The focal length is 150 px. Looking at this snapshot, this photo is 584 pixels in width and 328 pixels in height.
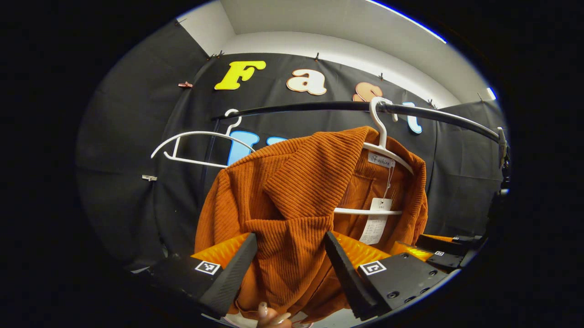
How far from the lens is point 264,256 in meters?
0.137

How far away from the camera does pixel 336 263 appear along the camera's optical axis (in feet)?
0.303

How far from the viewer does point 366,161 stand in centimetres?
18.4

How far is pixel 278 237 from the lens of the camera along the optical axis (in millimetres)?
135

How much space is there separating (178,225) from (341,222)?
1.047 metres

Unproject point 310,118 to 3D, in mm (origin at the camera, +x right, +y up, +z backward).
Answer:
(94, 288, -723)

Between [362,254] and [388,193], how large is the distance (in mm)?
154

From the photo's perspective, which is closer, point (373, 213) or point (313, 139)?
point (313, 139)

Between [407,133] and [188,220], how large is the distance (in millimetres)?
1533

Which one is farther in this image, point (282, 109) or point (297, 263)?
point (282, 109)

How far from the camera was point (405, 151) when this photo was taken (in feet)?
0.569

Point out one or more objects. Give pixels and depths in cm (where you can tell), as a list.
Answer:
- hanger (383, 146)
- orange jacket (292, 200): 14.1 cm

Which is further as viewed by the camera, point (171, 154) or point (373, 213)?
point (171, 154)

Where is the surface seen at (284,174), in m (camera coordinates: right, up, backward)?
(-0.008, -0.009, -0.146)

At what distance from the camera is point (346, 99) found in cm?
73.5

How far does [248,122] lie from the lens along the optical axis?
0.717 m

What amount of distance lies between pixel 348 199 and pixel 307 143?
106mm

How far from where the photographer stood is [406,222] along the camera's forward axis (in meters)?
0.160
